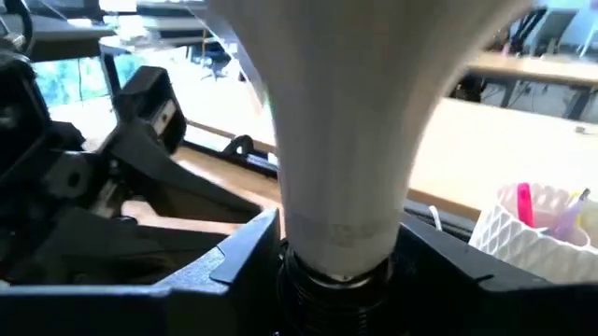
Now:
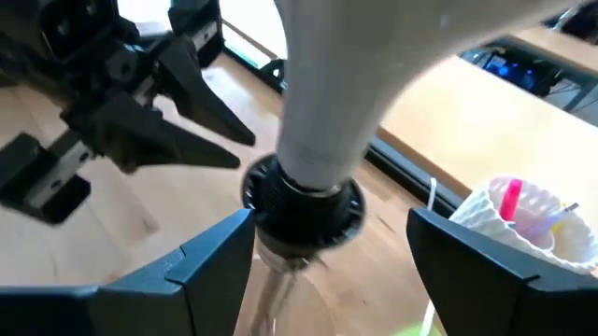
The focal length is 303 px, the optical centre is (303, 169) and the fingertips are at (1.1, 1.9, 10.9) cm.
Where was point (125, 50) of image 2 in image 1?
[69, 158]
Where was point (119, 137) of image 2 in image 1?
[85, 270]
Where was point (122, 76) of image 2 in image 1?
[72, 190]
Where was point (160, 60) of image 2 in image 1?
[117, 156]
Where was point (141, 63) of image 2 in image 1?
[94, 166]
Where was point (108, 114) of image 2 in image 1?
[59, 247]
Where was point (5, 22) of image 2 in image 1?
out of view
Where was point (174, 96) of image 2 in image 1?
[145, 196]
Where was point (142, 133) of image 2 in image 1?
[114, 251]
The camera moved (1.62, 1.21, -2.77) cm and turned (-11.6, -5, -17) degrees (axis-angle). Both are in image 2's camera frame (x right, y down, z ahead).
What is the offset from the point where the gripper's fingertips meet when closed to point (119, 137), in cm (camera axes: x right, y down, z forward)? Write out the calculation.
Same point in image 1: (85, 270)
Lens distortion: small
Without the rotation = (85, 270) rotated by (11.6, 5, 17) degrees = (118, 144)
Shift in y = 144 - 137 = 7 px, too small to triangulate
Depth ~ 16.6 cm
Right of the camera = (x - centre x) * depth / focal length = (119 - 303) * 16.6 / 303 = -10.1 cm
Down from the camera = (y - centre y) * depth / focal length = (137 - 169) * 16.6 / 303 = -1.8 cm
From the fingertips = (right, down, depth) - fingertips = (-10.1, -1.8, 16.6) - (1.1, 1.9, 10.9) = (-11.2, -3.7, 5.7) cm
If I closed now, would that point be between the fingertips? no
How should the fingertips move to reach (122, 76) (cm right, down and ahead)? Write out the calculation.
Same point in image 1: (72, 190)
Lens distortion: small
Without the rotation = (72, 190) rotated by (11.6, 5, 17) degrees = (118, 67)
Shift in y = 67 - 76 = -9 px, too small to triangulate
Depth ~ 17.5 cm
Right of the camera ~ -10.6 cm
Down from the camera ~ -5.5 cm
From the fingertips = (right, down, depth) - fingertips = (-10.6, -5.5, 17.5) - (1.1, 1.9, 10.9) = (-11.7, -7.4, 6.6) cm
If I closed now, would that point be between the fingertips? no
